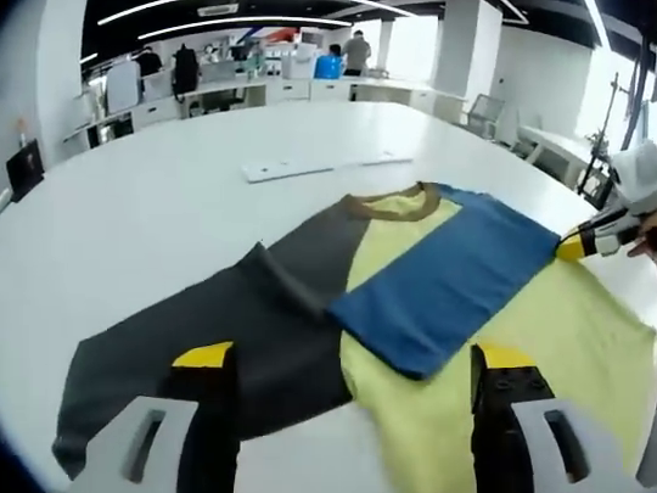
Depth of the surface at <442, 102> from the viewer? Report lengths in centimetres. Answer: 275.5 centimetres
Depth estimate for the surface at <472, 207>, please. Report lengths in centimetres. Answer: 31.2 centimetres
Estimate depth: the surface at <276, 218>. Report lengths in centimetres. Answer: 28.3 centimetres
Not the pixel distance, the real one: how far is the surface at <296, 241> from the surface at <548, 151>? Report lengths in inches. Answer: 100.3 inches
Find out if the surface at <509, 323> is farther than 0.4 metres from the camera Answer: no
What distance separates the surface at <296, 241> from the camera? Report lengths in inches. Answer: 9.8 inches
